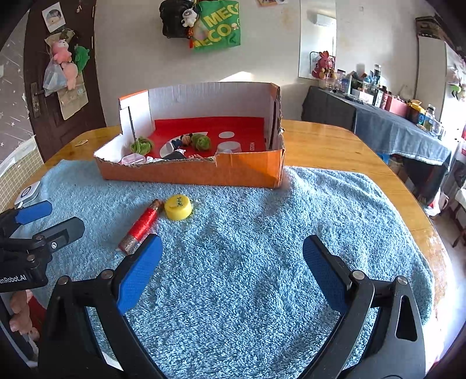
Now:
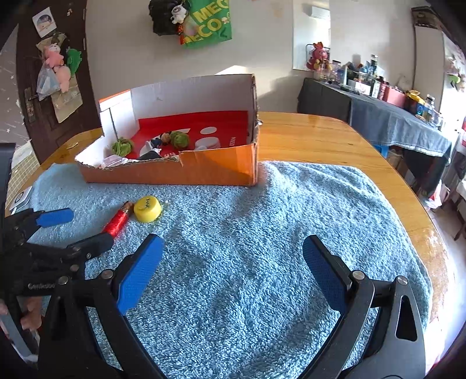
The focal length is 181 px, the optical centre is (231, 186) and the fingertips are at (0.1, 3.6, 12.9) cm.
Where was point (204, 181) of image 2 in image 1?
[231, 182]
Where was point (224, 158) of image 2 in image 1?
[256, 162]
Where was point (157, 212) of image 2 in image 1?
[189, 210]
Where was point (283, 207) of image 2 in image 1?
[306, 207]
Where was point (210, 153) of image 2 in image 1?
[243, 156]
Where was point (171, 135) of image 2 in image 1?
[193, 137]
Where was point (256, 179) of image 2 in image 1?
[280, 182]
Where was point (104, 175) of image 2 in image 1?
[126, 173]
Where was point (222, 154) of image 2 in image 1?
[254, 158]
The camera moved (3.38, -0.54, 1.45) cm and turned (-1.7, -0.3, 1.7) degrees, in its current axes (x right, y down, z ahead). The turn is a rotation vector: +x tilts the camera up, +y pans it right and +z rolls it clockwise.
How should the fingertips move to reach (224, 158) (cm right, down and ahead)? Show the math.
Match in image 1: (256, 162)
Lens distortion: small
Corrected for the turn = (256, 162) rotated by (1.7, 0.3, -1.7) degrees = (256, 156)
Shift in x = 256 - 224 = 32 px
Pixels from centre = 256 - 231 = 25 px
Depth = (focal length * move right - pixels from centre * move ahead) / shift = (181 * 3.38 - 25 * 1.45) / 32 = (611.78 - 36.25) / 32 = 575.53 / 32 = 18.0 cm
Right of the camera = (x - centre x) * depth / focal length = (224 - 231) * 18.0 / 181 = -0.7 cm
Down from the camera = (y - centre y) * depth / focal length = (158 - 186) * 18.0 / 181 = -2.8 cm
From the fingertips = (right, down, depth) - fingertips = (-0.7, -2.8, 18.0) - (0.1, 3.6, 12.9) = (-0.8, -6.4, 5.1) cm
Between the fingers? no
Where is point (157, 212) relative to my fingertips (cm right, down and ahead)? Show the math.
Match in image 1: (189, 210)
Lens distortion: too large to triangulate
Depth: about 17.6 cm
Right of the camera: about -7.7 cm
Down from the camera: about 2.6 cm
From the fingertips = (right, down, depth) - fingertips = (-7.7, 2.6, 17.6) - (0.1, 3.6, 12.9) = (-7.8, -1.0, 4.7) cm
Between the fingers? no
